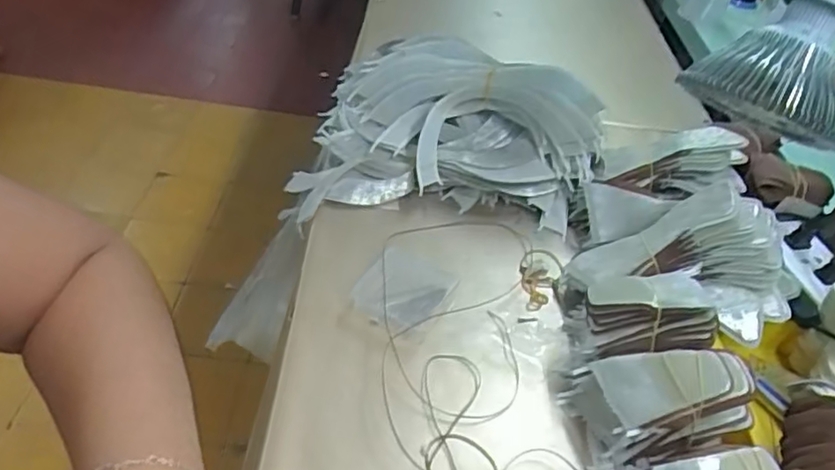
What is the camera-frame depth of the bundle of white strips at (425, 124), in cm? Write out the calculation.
Opposite edges: (315, 134), (600, 148)
True size across the view ≈ 31.9 cm
Size in pixels = √((600 − 315)² + (148 − 134)²) = 285 px
Focal length ≈ 620 px
Depth = focal length × true size ÷ size in pixels = 620 × 31.9 ÷ 285 = 69.4 cm
